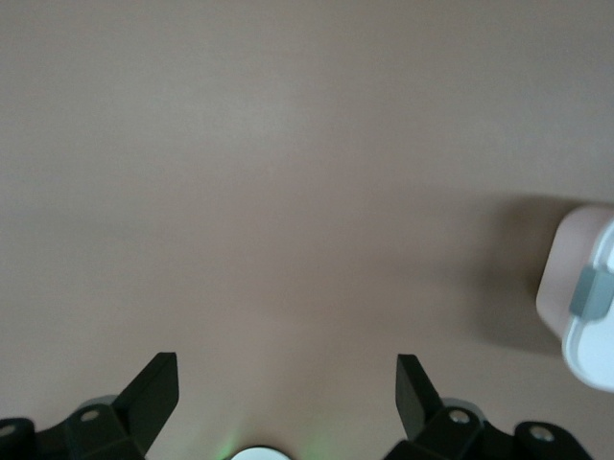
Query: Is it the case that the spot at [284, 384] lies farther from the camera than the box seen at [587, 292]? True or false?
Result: True
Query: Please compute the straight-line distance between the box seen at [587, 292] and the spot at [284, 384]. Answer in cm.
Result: 48.7 cm
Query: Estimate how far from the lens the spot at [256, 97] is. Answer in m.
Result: 0.569 m
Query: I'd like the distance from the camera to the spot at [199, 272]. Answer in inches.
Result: 25.2 in
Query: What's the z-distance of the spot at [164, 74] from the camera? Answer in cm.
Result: 57.5 cm
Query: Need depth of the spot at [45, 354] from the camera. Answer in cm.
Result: 70.8 cm
